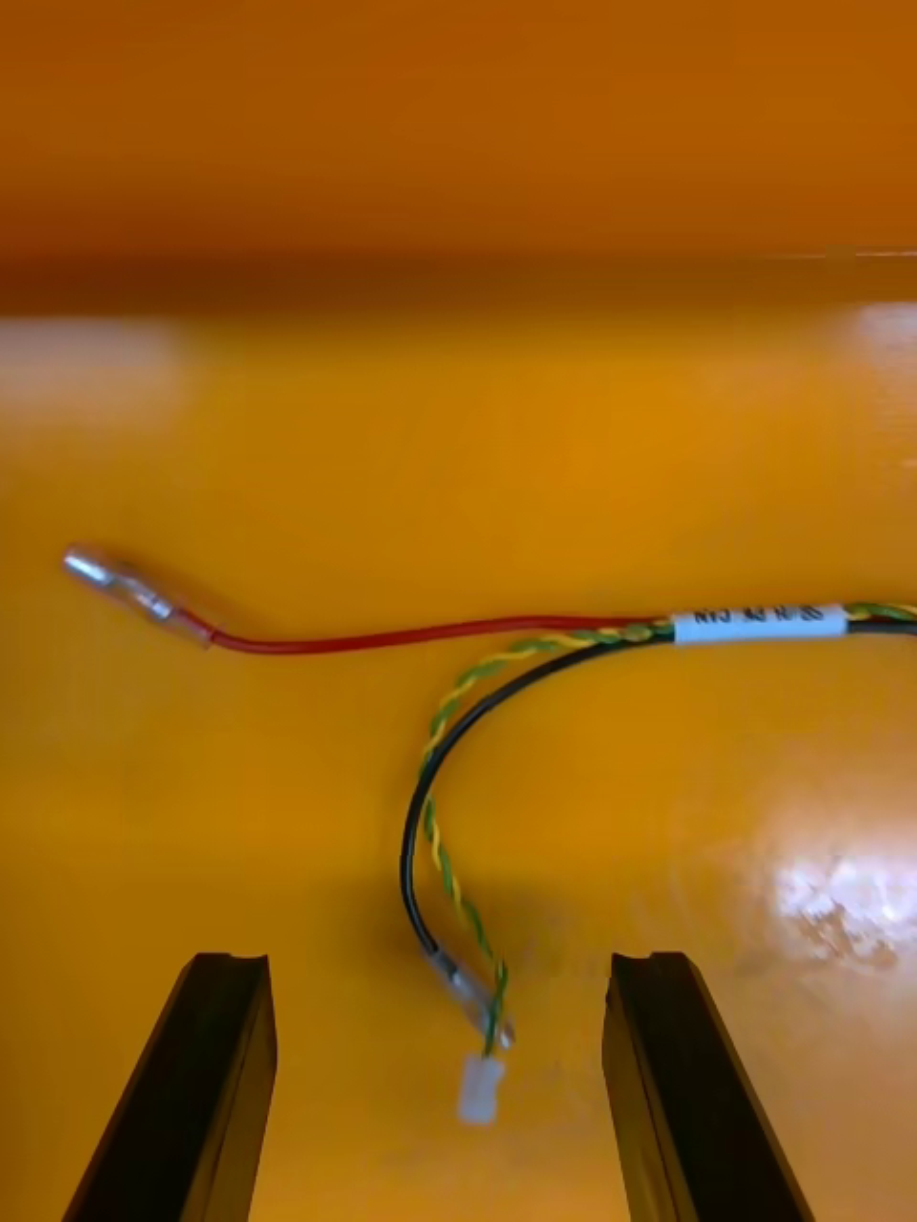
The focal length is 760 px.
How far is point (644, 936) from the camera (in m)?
0.127
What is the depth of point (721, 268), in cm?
9.5
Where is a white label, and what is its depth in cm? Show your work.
Location: (740, 621)
Edge pixels: (675, 628), (845, 619)
Span in pixels = sqrt((845 - 675)^2 + (628 - 619)^2) = 170 px
Physical span: about 2.3 cm
Depth = focal length * physical span / span in pixels = 760 * 2.3 / 170 = 10.3 cm
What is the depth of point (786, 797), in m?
0.118
